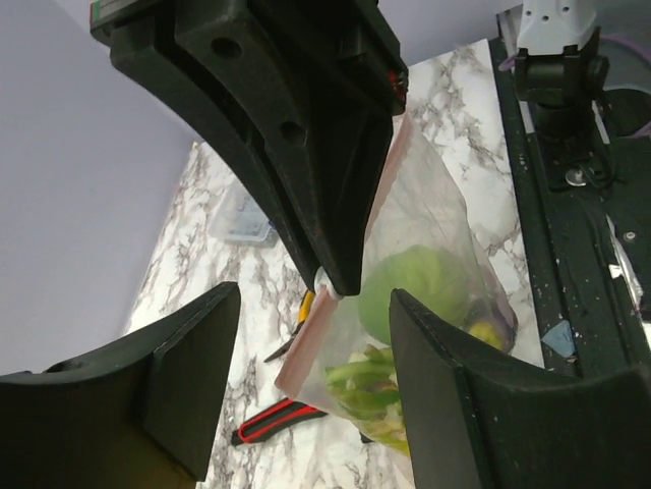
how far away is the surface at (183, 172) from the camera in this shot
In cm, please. Estimated at 96.8 centimetres.
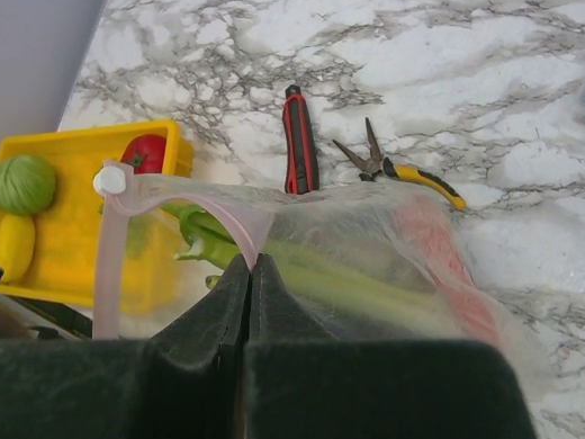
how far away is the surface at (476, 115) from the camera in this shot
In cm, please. Estimated at 46.4 centimetres.
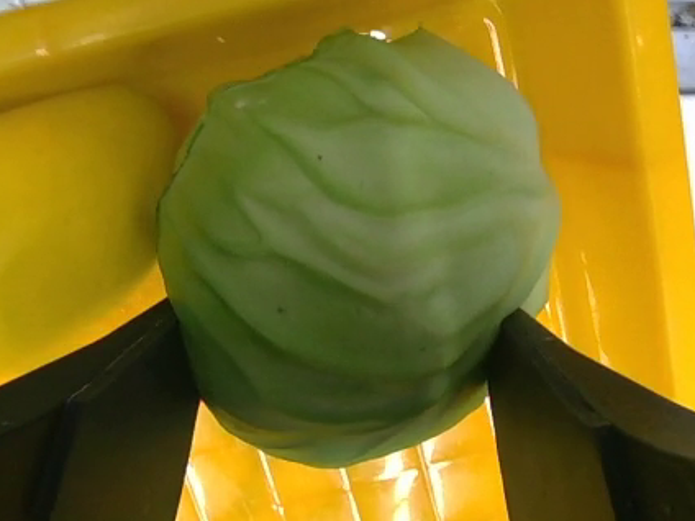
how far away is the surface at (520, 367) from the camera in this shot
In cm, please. Estimated at 10.1 centimetres.
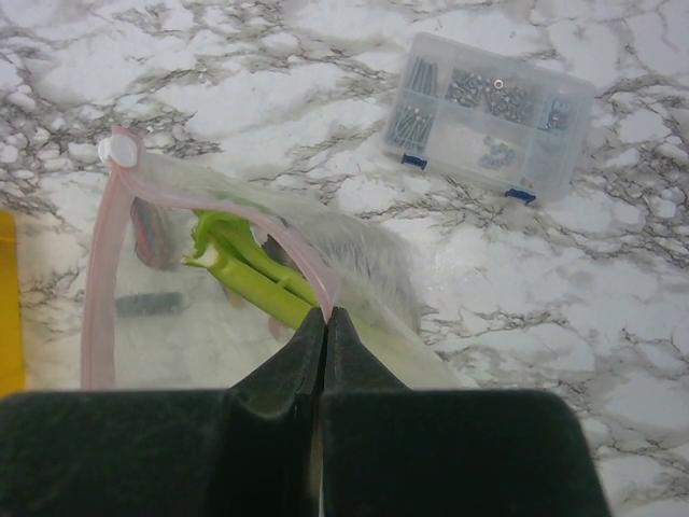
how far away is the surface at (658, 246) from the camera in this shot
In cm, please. Estimated at 46.9 centimetres.
